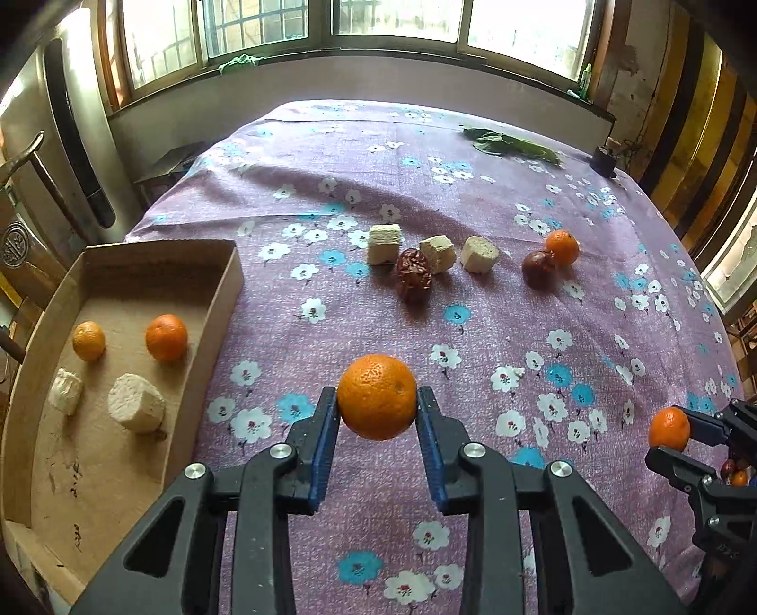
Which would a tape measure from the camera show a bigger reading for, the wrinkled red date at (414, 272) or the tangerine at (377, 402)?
The wrinkled red date.
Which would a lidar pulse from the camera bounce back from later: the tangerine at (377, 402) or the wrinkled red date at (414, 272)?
The wrinkled red date.
